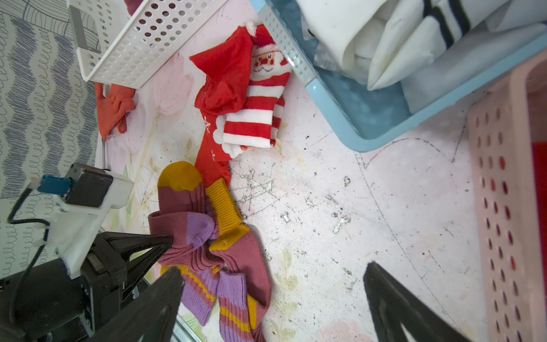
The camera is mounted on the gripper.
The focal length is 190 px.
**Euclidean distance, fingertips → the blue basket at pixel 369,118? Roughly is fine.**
18 cm.

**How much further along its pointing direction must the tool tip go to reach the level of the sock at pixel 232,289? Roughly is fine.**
11 cm.

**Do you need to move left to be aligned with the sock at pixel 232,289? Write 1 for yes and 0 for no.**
1

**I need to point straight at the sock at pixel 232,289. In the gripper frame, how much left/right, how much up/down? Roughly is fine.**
6 cm left and 18 cm down.

